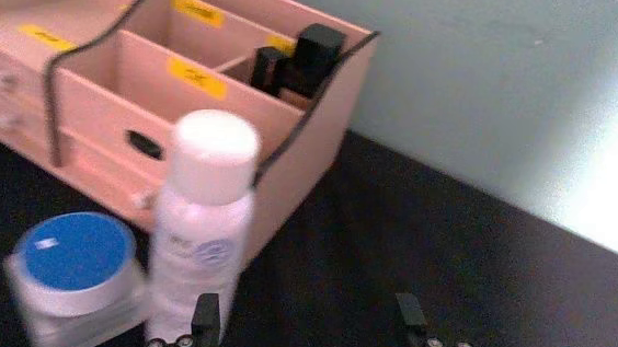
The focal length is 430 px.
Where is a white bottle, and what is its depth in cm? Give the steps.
Location: (199, 226)
Opposite edges: (154, 220), (248, 235)
Size in the image = sqrt((248 - 154)^2 + (235 - 220)^2) = 95 px
Physical size ≈ 4.3 cm
Distance from the camera = focal length * physical size / size in the image = 430 * 4.3 / 95 = 19.5 cm
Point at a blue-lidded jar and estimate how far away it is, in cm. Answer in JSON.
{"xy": [76, 281], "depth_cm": 21.3}
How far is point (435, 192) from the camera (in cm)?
43.6
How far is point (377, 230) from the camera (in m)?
0.37
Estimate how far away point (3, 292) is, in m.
0.25
